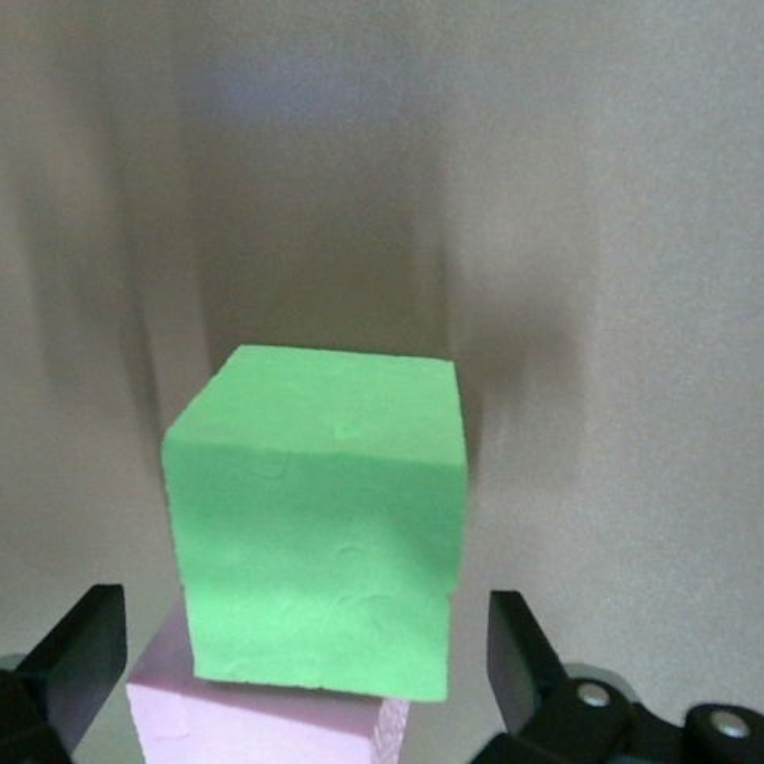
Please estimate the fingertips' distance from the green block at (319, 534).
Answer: 54 millimetres
